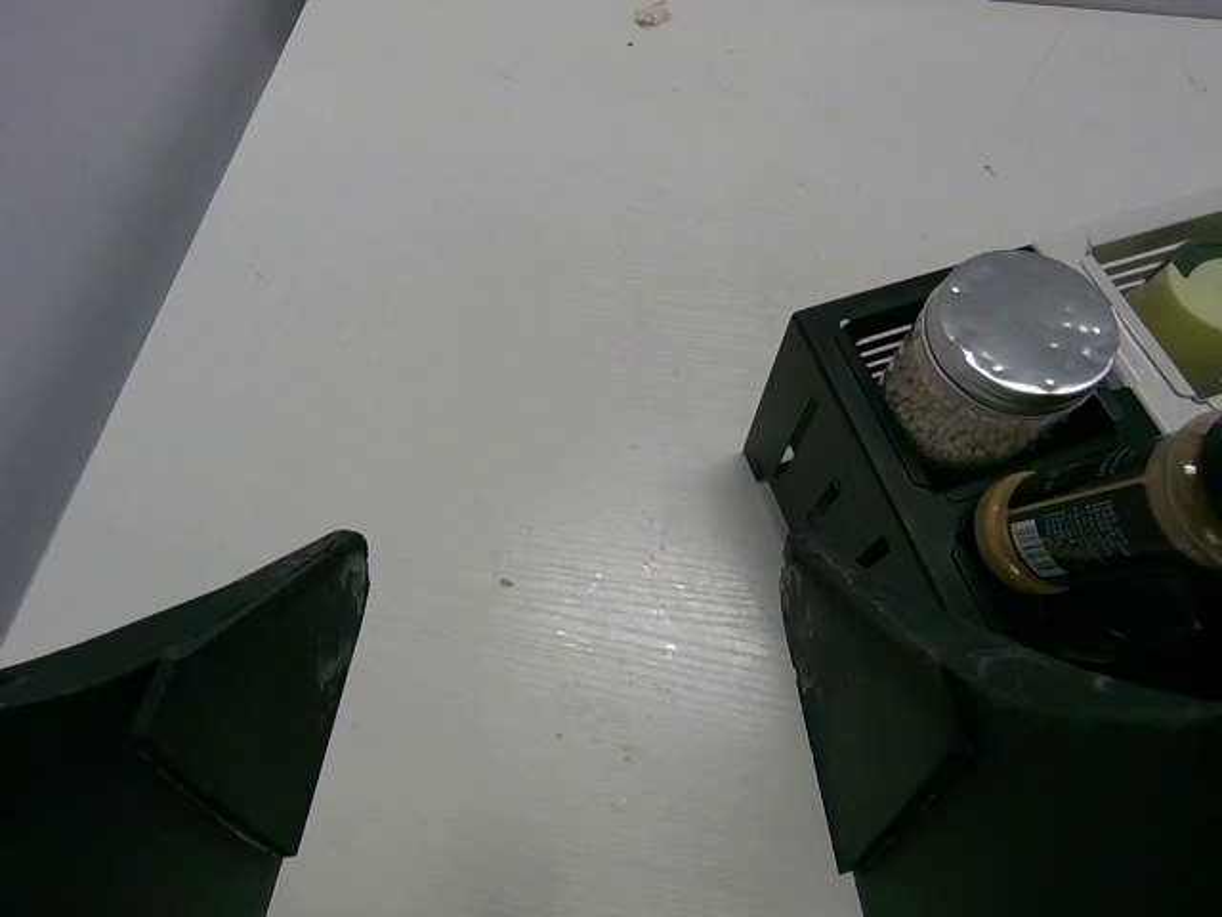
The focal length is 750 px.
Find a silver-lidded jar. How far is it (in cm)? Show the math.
Location: (1012, 342)
Endpoints: (939, 287), (1053, 423)
Apparent span = √((1053 - 939)² + (423 - 287)²) = 177 px
True span ≈ 5.6 cm
Distance = focal length × true span / apparent span = 750 × 5.6 / 177 = 23.7 cm
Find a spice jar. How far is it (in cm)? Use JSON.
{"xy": [1131, 511], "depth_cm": 19.2}
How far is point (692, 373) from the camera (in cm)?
43.2
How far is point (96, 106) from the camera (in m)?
0.442
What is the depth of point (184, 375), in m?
0.442
